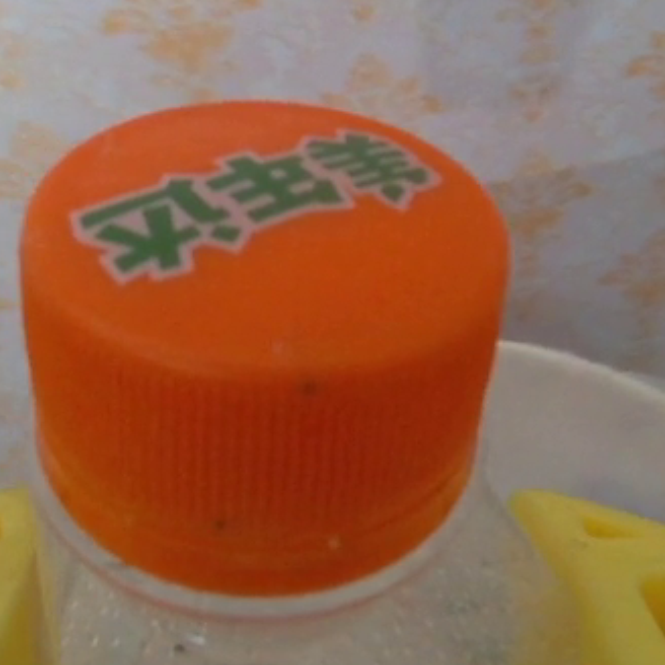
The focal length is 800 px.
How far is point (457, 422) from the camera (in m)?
0.068
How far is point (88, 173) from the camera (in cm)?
7.7
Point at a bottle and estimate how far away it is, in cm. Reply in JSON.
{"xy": [262, 282], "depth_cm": 6.4}
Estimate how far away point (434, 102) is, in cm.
34.1
